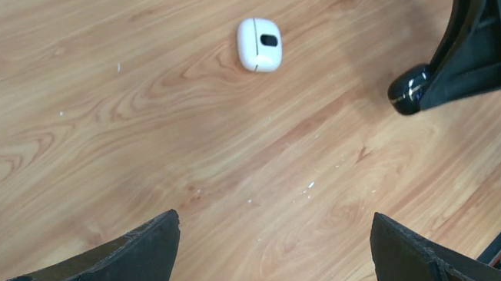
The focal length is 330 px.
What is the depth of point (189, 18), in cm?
33.0
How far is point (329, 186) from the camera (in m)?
0.367
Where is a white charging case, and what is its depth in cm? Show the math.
Pixel: (259, 44)
Endpoints: (259, 18), (259, 71)
Span in pixels = 71 - 18 = 53 px
True span ≈ 5.2 cm
Depth = focal length · true span / span in pixels = 330 · 5.2 / 53 = 32.4 cm
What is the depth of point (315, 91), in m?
0.371
